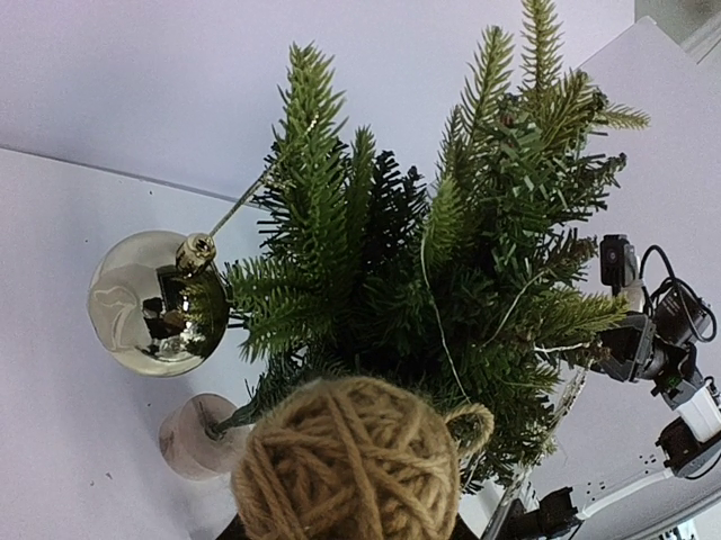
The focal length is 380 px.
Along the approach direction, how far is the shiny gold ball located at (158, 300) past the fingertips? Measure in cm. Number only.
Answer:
4.1
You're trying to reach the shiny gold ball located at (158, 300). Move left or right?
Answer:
left
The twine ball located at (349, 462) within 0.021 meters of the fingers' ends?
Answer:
No.
